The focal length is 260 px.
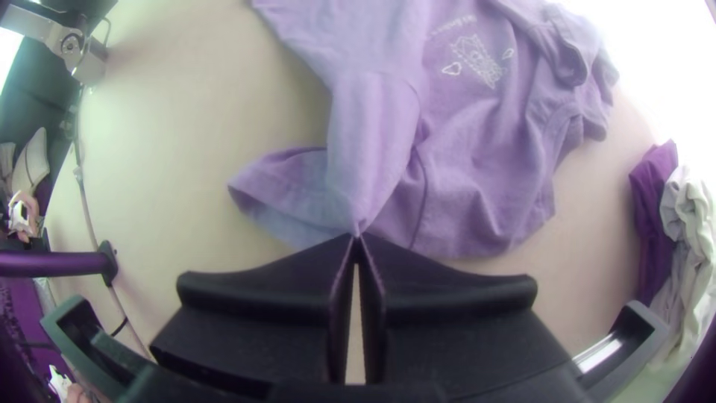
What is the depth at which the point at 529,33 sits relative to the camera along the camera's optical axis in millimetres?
210

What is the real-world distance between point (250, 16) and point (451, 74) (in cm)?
22.7

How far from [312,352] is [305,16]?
0.271 meters

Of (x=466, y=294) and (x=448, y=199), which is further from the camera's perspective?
(x=448, y=199)

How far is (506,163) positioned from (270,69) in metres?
0.219

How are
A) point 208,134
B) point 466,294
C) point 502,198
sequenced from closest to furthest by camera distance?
point 466,294 < point 502,198 < point 208,134

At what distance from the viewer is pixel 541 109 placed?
7.24 inches

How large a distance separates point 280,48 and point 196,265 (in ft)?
0.721

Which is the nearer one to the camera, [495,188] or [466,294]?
[466,294]

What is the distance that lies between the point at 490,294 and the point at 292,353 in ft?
0.120

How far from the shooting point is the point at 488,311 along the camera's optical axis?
3.9 cm

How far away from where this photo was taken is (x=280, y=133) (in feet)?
0.675

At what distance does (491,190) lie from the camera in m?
0.159

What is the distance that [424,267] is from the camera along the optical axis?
61 millimetres

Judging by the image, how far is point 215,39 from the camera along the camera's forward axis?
233mm

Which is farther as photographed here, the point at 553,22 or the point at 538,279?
the point at 553,22

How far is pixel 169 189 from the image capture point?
20.1 centimetres

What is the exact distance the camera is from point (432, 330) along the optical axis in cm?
3.9

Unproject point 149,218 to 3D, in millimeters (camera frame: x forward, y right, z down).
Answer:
(196, -216, 49)

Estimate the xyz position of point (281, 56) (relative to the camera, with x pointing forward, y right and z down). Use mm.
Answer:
(221, -74, -110)

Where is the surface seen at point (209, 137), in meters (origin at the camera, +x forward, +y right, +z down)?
(0.209, -0.139, -0.031)

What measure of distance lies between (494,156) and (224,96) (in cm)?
24.1

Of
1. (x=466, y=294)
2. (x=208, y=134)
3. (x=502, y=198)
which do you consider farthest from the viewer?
(x=208, y=134)
